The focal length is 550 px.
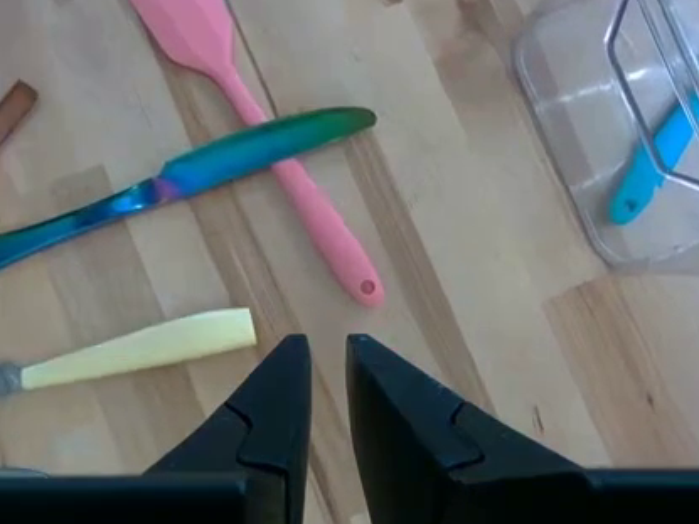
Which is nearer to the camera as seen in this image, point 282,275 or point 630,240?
point 282,275

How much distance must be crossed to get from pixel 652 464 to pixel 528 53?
8.61 inches

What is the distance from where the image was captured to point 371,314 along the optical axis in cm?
27.3

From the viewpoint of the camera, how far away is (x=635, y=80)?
1.021 ft

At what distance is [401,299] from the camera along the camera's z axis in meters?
0.28

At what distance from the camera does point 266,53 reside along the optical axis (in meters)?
0.28

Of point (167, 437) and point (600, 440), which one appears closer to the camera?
point (167, 437)

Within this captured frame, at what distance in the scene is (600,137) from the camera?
0.997ft

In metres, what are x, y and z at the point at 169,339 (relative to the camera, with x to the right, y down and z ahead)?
(-0.085, 0.036, 0.250)

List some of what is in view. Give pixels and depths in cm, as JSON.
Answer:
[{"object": "pink spatula", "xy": [238, 96], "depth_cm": 26.8}, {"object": "cream-handled knife", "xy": [130, 349], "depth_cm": 24.7}, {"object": "blue-green knife", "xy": [140, 189], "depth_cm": 25.2}]

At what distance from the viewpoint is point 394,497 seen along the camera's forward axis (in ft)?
0.27

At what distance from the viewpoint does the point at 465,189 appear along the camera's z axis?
0.29 m

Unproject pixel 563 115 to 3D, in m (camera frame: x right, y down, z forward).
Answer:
(0.110, -0.076, 0.302)

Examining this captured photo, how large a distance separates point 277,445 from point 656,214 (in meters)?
0.30

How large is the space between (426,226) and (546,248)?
0.06 m

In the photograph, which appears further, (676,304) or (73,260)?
(676,304)

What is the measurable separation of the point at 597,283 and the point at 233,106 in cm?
20.5

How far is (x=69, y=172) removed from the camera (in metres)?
0.25
